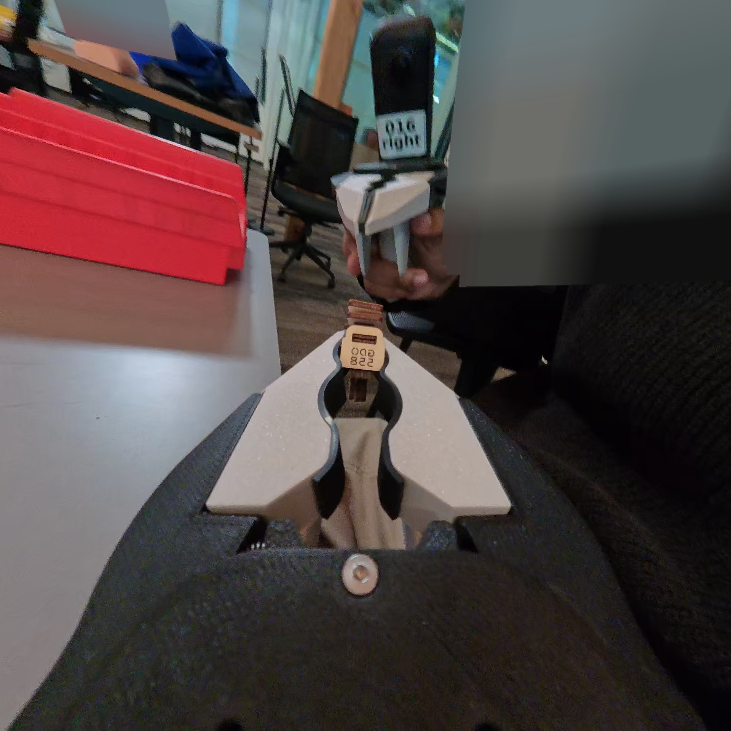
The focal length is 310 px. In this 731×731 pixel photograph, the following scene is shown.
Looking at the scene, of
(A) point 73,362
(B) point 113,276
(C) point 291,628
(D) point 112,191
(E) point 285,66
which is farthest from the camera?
(E) point 285,66

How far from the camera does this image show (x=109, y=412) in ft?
0.635

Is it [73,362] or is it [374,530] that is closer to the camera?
[73,362]

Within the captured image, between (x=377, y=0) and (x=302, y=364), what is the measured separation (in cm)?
644.8

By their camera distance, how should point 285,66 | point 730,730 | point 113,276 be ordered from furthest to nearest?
point 285,66 → point 113,276 → point 730,730

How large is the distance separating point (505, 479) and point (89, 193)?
39.1 centimetres

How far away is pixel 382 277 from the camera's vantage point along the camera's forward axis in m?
0.264

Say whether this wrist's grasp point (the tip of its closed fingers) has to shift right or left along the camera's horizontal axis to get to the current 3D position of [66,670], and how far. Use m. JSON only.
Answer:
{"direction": "left", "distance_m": 0.042}

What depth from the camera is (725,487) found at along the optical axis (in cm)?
14.5

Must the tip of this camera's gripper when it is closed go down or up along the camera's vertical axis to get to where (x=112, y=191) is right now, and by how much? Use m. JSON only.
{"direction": "up", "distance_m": 0.143}

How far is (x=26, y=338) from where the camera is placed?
216 millimetres

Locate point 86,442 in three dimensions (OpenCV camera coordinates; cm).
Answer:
(-15.9, 4.4, 17.5)

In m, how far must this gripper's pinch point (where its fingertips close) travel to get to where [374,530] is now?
0.210

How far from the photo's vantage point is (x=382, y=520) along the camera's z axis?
291mm

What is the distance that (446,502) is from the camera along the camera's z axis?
0.213 feet

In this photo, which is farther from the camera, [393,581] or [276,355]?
[276,355]

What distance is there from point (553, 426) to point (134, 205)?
42.4 cm

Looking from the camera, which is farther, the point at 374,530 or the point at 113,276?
the point at 113,276

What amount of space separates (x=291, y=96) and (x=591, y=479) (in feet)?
9.827

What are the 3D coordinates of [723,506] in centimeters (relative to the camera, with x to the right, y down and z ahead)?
(17.0, 6.7, 14.6)

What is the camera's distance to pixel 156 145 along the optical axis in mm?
412

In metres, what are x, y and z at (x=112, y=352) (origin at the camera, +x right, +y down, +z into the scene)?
(-0.193, -0.010, 0.233)

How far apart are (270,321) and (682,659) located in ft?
1.207

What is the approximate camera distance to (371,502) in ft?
0.998

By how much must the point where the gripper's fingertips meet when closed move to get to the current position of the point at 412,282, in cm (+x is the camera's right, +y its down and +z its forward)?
(4.0, -5.6, 10.7)

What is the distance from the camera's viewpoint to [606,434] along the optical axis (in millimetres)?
212

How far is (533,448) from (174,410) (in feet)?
0.878
